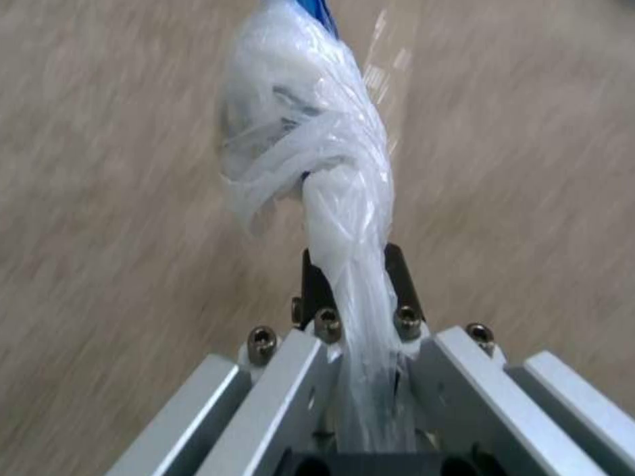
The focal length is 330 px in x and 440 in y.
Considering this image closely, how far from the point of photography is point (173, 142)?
0.217 metres

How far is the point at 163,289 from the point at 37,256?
0.067 m

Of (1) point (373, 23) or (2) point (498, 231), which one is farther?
(1) point (373, 23)

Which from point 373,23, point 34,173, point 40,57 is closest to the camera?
point 34,173

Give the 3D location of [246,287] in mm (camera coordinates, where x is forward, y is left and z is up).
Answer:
(181, 39, -20)

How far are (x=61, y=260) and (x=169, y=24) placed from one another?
0.174 meters

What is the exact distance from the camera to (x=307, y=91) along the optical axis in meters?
0.111

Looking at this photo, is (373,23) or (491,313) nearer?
(491,313)

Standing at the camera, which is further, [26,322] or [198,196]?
[198,196]

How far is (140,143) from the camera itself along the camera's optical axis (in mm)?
212

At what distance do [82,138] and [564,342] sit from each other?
306 mm

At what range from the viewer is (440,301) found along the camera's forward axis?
194 mm

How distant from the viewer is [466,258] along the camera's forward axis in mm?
207

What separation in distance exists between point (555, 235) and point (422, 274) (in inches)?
3.94

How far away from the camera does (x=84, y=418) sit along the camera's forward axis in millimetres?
141

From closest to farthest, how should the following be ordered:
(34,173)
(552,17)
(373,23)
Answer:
1. (34,173)
2. (373,23)
3. (552,17)

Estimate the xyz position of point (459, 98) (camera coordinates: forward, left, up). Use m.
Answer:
(0.276, -0.120, 0.088)

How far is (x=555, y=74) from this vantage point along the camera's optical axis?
318 mm

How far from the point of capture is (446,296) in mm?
196

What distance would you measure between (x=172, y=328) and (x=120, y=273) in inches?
1.55

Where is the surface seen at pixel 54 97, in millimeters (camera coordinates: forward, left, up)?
(219, 177, 71)

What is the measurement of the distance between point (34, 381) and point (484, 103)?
327mm

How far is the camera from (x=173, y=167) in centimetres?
20.8
